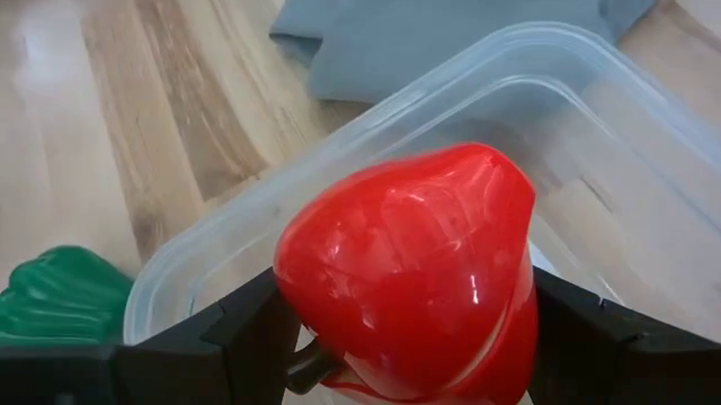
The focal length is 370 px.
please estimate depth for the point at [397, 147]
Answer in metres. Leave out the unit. 0.129
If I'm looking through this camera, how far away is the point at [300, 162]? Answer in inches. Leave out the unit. 4.6
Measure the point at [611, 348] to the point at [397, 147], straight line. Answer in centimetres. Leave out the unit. 8.7
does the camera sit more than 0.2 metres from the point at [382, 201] No.
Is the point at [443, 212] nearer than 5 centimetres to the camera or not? No.
